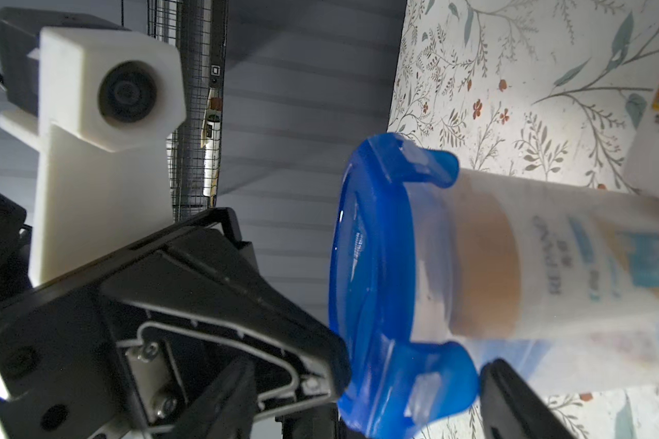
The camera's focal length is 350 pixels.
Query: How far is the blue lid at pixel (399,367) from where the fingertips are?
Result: 1.2 centimetres
